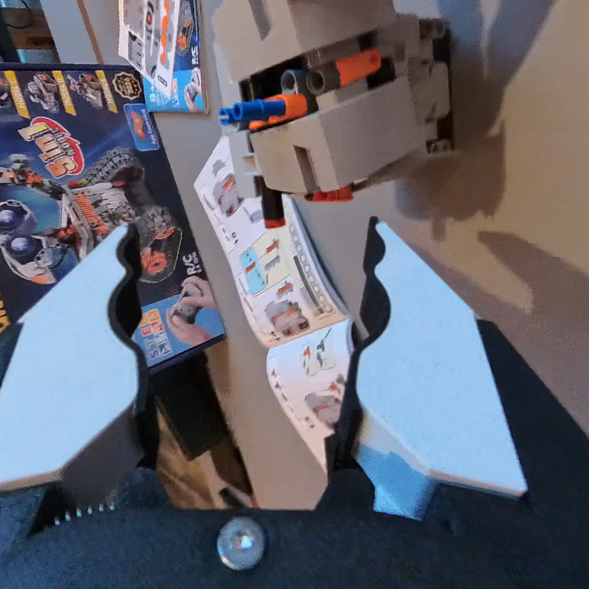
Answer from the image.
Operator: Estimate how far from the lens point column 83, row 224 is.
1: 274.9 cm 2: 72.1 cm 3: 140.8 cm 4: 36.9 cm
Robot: 4
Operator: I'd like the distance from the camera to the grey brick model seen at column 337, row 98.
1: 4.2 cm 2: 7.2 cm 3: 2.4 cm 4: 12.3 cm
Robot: 4
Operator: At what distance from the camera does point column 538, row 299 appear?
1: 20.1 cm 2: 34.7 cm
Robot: 1
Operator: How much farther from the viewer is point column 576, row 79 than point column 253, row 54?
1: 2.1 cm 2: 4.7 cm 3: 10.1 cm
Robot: 2
